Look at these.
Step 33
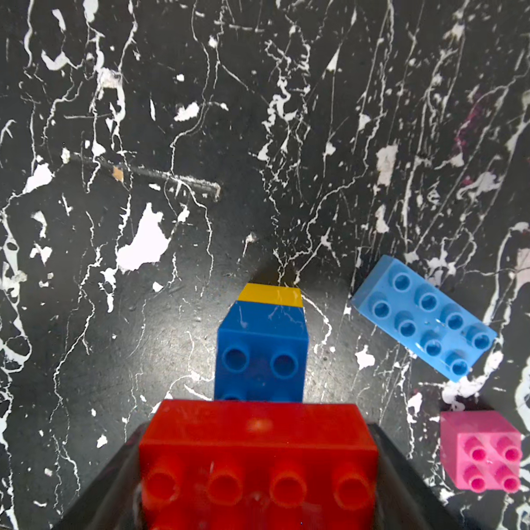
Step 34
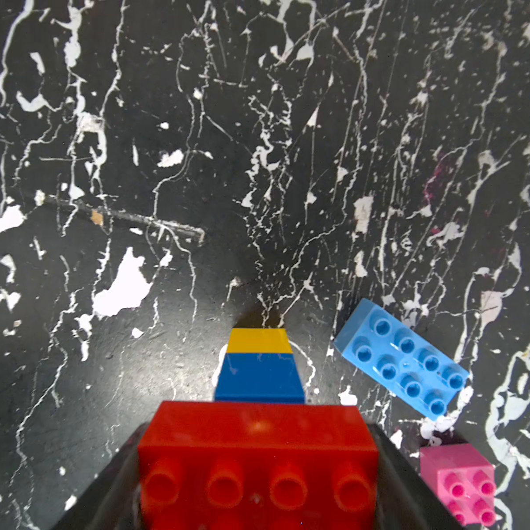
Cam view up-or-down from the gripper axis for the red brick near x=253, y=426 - Up.
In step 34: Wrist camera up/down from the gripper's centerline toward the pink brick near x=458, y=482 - Down.
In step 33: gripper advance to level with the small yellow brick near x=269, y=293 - 0.07 m.
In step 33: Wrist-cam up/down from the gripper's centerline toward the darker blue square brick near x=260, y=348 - Up.
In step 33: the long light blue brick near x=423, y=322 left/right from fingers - Right by 0.08 m.
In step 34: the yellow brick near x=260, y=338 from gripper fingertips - 0.06 m.
